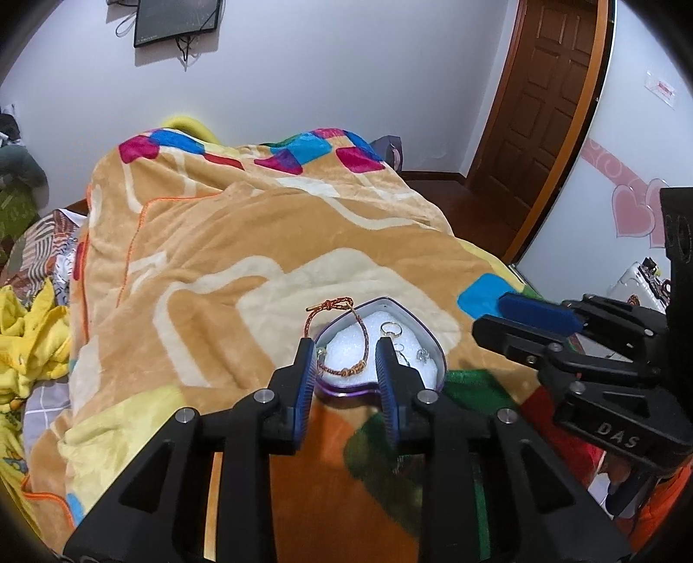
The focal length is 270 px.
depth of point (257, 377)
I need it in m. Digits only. 0.19
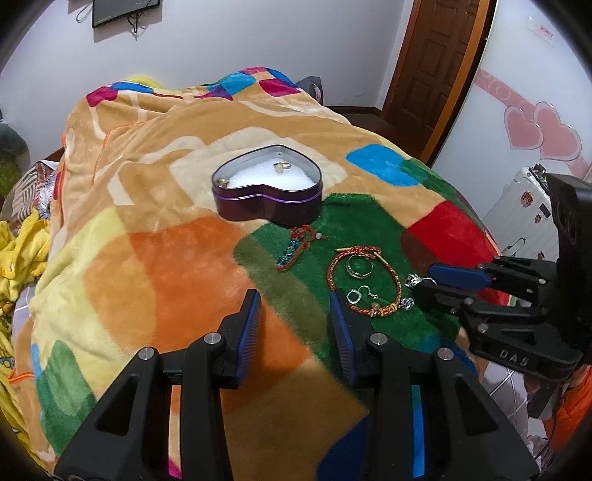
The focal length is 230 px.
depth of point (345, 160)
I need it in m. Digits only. 0.28
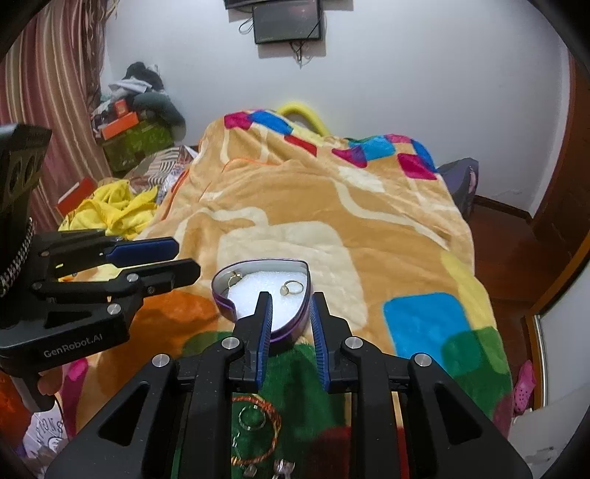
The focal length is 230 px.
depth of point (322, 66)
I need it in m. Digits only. 1.03
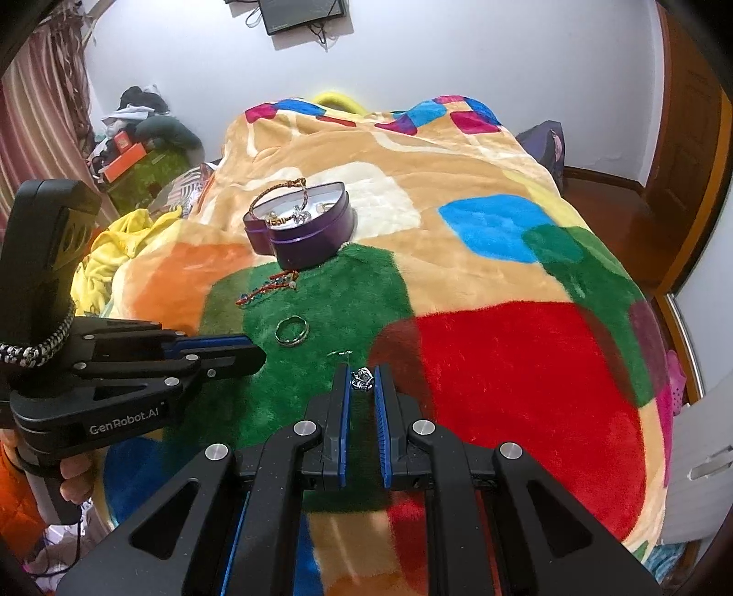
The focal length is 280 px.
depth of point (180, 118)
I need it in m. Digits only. 1.26
